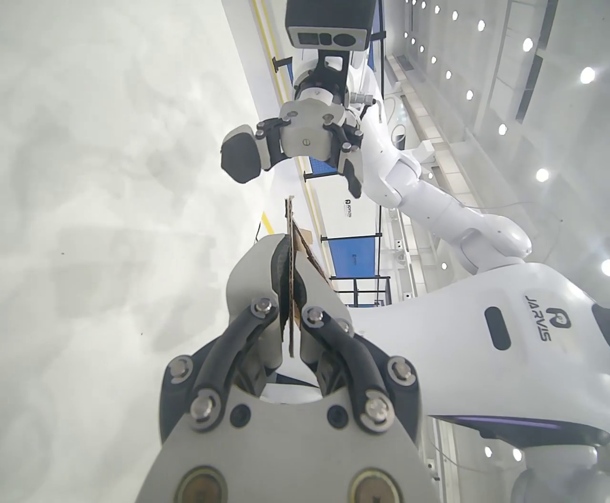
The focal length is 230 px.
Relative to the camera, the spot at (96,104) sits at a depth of 205 millimetres.
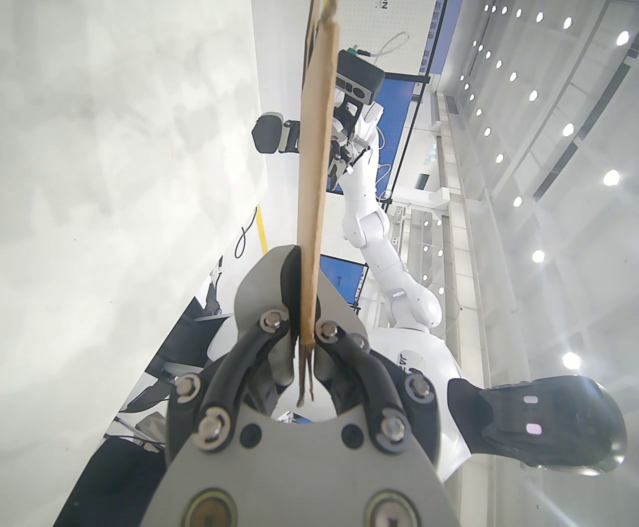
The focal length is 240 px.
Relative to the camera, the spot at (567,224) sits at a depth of 3318 millimetres.
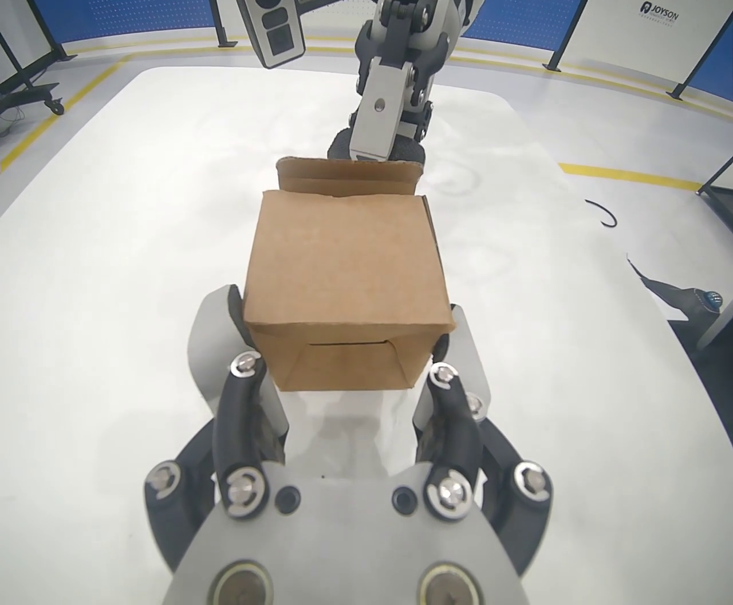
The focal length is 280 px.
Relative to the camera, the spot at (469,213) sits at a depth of 268 millimetres.
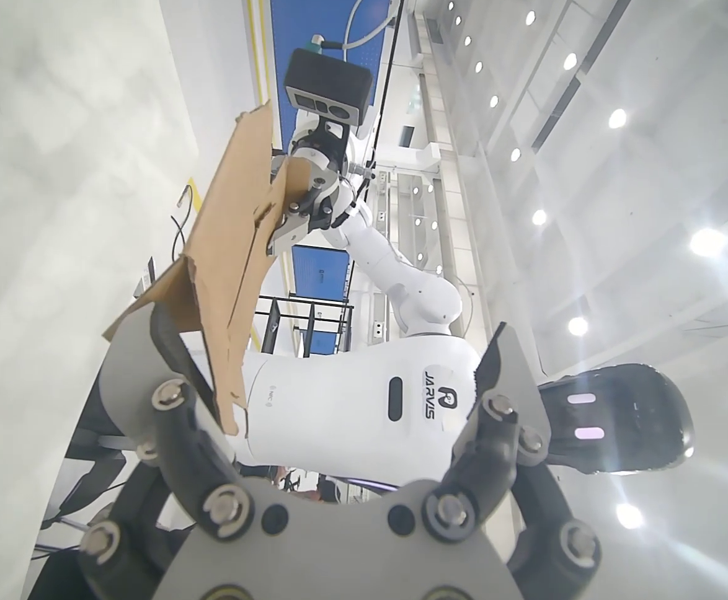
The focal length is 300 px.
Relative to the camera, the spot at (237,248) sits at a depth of 155 millimetres.
